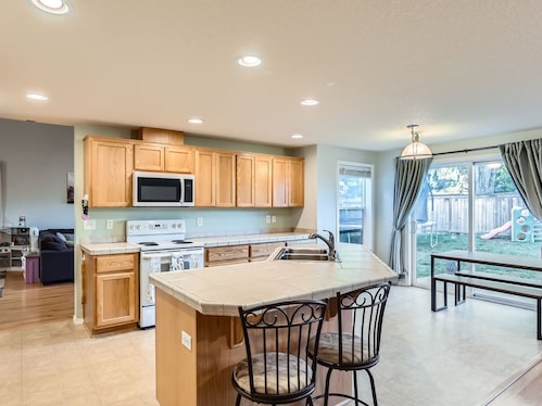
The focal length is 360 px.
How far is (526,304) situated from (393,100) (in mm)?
3650

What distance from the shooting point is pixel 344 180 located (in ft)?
20.5

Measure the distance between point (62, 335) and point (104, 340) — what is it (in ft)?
1.69

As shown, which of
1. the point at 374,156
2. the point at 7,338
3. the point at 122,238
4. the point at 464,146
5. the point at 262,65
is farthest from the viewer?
the point at 374,156

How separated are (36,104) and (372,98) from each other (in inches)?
123

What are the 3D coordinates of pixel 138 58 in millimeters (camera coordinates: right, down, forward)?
(-861, -938, 2274)

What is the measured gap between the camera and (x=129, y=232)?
14.2 feet

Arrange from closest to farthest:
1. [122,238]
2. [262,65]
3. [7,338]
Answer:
[262,65]
[7,338]
[122,238]

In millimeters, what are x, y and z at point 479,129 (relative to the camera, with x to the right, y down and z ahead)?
(2627, -927, 4693)

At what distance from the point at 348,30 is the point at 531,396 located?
286 centimetres

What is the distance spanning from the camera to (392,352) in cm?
342

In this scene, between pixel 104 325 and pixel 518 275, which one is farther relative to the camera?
pixel 518 275

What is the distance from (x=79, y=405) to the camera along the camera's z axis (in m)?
2.42

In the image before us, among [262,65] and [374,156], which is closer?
[262,65]

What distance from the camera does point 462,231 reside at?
18.6 feet

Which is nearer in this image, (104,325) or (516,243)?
(104,325)

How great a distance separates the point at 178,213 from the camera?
193 inches

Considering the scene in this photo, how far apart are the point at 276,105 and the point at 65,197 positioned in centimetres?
671

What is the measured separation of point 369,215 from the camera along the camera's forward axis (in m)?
6.59

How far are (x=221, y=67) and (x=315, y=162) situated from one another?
11.4 ft

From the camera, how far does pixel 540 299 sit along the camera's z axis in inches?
151

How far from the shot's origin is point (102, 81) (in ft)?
8.86

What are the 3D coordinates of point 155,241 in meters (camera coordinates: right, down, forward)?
(-1.47, 0.49, 4.48)
